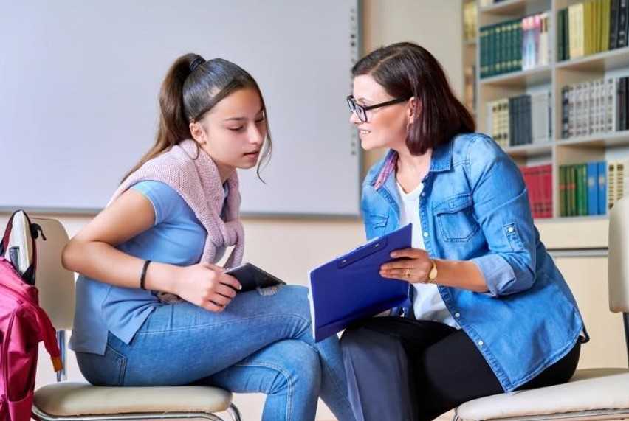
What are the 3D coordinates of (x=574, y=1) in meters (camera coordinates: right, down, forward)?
(1.05, -0.84, 3.46)

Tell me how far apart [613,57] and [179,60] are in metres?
1.99

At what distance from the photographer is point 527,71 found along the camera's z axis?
3.50m

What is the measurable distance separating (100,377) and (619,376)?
1.02 meters

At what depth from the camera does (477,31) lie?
3717mm

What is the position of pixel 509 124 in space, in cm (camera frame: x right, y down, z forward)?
(83, -36, 365)

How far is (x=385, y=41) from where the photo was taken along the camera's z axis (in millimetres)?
3430

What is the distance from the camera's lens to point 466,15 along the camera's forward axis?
12.9ft

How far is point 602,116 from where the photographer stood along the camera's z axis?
10.7ft

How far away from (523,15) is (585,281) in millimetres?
1368

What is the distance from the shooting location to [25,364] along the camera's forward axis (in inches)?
58.3

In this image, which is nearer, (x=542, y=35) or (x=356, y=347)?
(x=356, y=347)

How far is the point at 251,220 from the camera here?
3.10 m

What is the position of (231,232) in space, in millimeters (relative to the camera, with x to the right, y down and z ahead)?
(-171, 46, 1771)

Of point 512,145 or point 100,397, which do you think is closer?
point 100,397

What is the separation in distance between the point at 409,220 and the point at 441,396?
39 centimetres

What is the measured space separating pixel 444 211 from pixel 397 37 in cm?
190

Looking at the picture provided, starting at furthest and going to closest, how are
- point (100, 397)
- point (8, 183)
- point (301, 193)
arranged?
point (301, 193) > point (8, 183) > point (100, 397)

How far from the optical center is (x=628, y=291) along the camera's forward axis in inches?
73.1

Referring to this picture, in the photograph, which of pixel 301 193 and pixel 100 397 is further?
pixel 301 193

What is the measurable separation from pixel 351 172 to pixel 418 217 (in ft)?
4.99

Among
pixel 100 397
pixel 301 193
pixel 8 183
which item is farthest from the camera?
pixel 301 193

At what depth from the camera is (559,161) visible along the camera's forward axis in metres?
3.40
